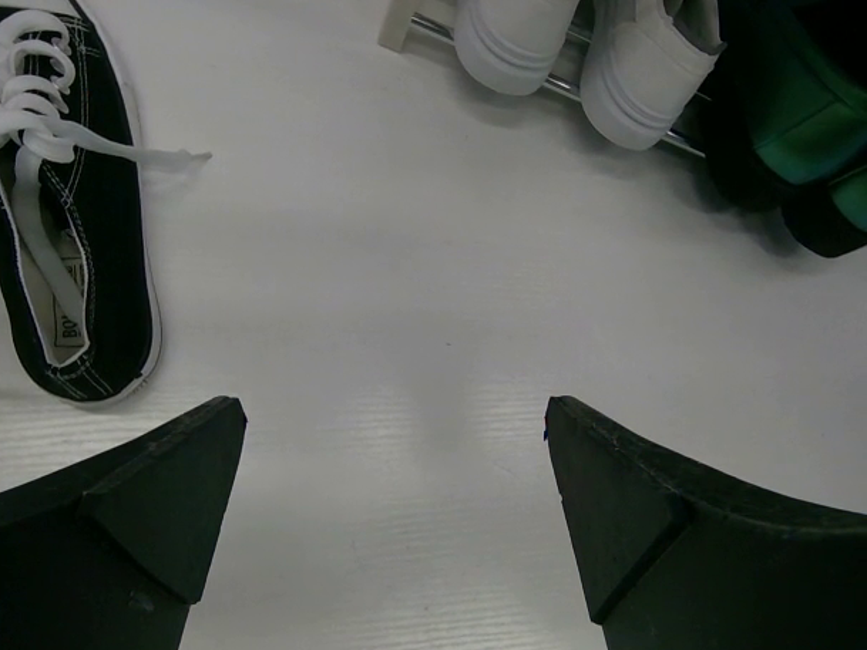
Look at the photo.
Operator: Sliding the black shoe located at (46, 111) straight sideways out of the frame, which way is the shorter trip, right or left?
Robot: Left.
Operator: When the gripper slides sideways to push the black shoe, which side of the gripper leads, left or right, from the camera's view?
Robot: Left.
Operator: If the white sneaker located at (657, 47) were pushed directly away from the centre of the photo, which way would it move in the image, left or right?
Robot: Right.
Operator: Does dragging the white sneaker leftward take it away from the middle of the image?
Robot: No.
